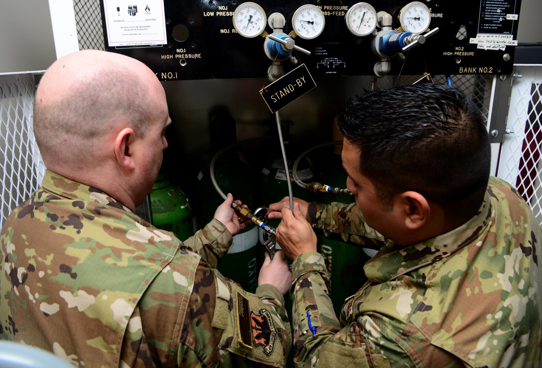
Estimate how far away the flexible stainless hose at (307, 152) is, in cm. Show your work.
Endpoints: (338, 141), (300, 186)
Real size ≈ 21.1 cm
Size in pixels = √((338 - 300)² + (186 - 141)²) = 59 px
Focal length ≈ 340 px
Depth = focal length × real size / size in pixels = 340 × 21.1 / 59 = 121.6 cm
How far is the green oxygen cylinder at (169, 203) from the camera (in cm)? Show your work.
Endpoints: (159, 174), (183, 241)
Real size ≈ 24.7 cm
Size in pixels = √((183 - 159)² + (241 - 174)²) = 71 px
Depth = focal length × real size / size in pixels = 340 × 24.7 / 71 = 118.3 cm
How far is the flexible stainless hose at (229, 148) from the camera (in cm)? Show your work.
Endpoints: (268, 136), (223, 199)
Real size ≈ 27.2 cm
Size in pixels = √((268 - 223)² + (199 - 136)²) = 77 px
Depth = focal length × real size / size in pixels = 340 × 27.2 / 77 = 120.1 cm
